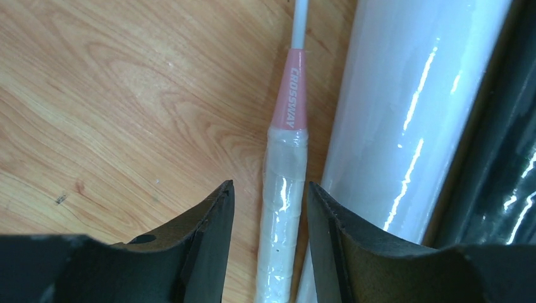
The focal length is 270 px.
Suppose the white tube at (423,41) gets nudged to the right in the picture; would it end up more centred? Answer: No
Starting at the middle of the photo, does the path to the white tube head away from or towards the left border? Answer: Away from
